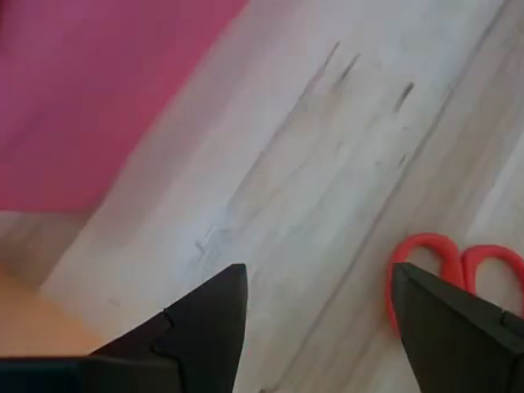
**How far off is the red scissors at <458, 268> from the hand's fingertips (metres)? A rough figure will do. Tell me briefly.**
0.06 meters from the fingertips.

